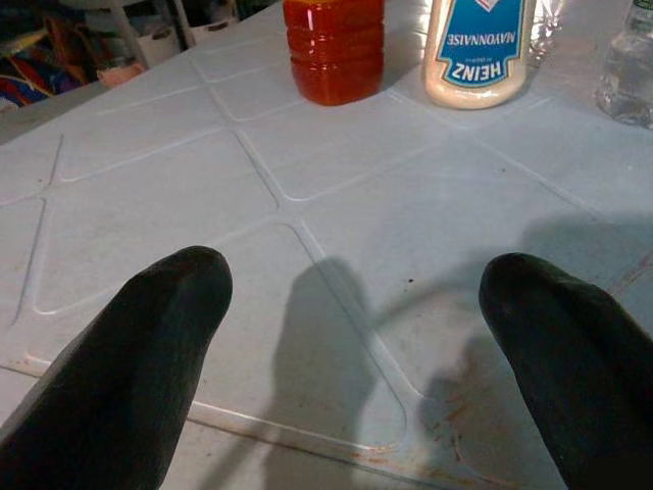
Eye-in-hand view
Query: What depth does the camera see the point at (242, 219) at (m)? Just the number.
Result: 0.181
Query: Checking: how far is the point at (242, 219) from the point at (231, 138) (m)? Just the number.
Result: 0.087
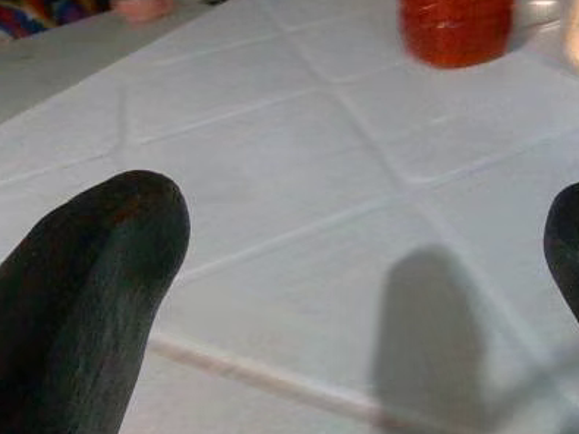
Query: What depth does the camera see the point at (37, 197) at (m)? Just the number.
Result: 0.260
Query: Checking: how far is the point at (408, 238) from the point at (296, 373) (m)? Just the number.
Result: 0.064
